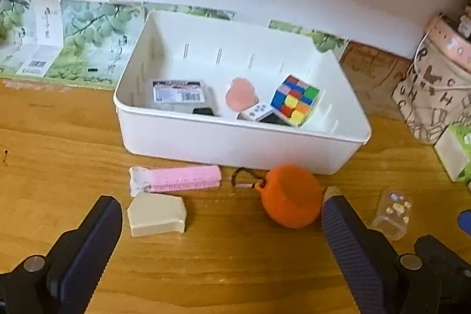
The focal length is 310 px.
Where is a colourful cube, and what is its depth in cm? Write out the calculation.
Location: (293, 95)
Endpoints: (275, 91), (312, 110)
Apparent size = sqrt((312 - 275)^2 + (110 - 91)^2) = 42 px
True size: about 5.8 cm
Depth = focal length * true size / apparent size = 310 * 5.8 / 42 = 42.8 cm
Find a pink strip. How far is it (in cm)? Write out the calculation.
Location: (177, 177)
Endpoints: (130, 181), (221, 178)
Apparent size = sqrt((221 - 130)^2 + (181 - 178)^2) = 91 px
True size: about 10.1 cm
Depth = focal length * true size / apparent size = 310 * 10.1 / 91 = 34.4 cm
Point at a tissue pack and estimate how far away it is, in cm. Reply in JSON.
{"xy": [468, 154], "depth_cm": 40.3}
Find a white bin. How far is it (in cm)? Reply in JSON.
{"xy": [148, 129], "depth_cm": 32.4}
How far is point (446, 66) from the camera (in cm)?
42.0
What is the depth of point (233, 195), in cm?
35.0
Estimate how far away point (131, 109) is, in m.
0.30
